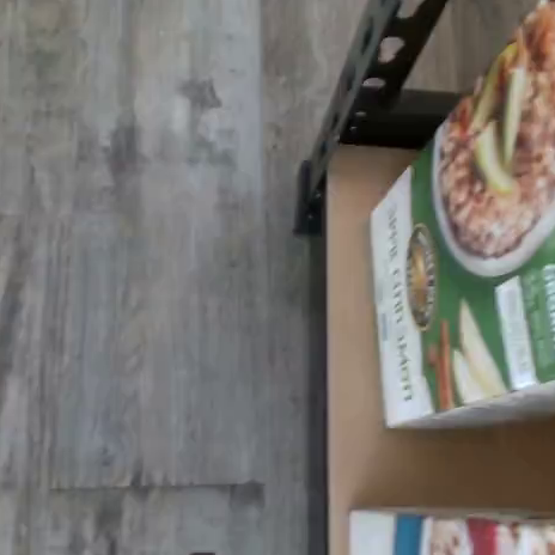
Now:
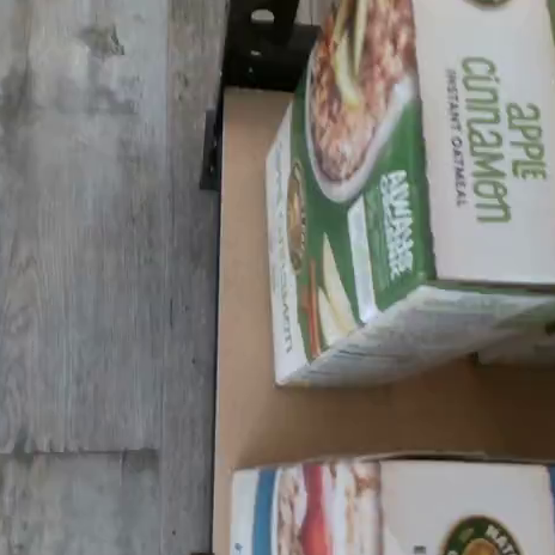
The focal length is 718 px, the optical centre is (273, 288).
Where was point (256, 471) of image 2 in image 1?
[389, 516]
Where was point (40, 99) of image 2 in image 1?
[145, 152]
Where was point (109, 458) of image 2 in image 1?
[217, 492]
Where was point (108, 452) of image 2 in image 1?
[216, 486]
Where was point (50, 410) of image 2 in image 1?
[163, 446]
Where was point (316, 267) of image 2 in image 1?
[449, 328]
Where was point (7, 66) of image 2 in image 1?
[114, 120]
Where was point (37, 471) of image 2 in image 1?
[152, 504]
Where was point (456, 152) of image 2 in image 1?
out of view
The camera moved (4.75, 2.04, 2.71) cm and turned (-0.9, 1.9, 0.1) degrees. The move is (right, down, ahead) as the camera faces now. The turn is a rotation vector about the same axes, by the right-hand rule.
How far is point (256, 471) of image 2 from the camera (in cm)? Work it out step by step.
In image 1: (389, 516)
Lens distortion: small
With the camera's turn undone = (389, 516) rotated by (0.9, -1.9, -0.1) degrees = (365, 502)
Shift in x = 365 - 256 = 109 px
Pixels from centre = 365 - 273 = 92 px
Depth = (focal length * move right - pixels from centre * move ahead) / shift = (718 * 4.75 - 92 * 2.71) / 109 = (3410.5 - 249.32) / 109 = 3161.18 / 109 = 29.0 cm
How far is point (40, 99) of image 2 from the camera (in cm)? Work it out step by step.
In image 1: (145, 152)
Lens distortion: small
With the camera's turn undone = (145, 152) rotated by (0.9, -1.9, -0.1) degrees = (120, 140)
Shift in x = 120 - 40 = 80 px
Pixels from centre = 120 - 273 = -153 px
Depth = (focal length * move right - pixels from centre * move ahead) / shift = (718 * 4.75 - (-153) * 2.71) / 80 = (3410.5 - (-414.63)) / 80 = 3825.13 / 80 = 47.8 cm
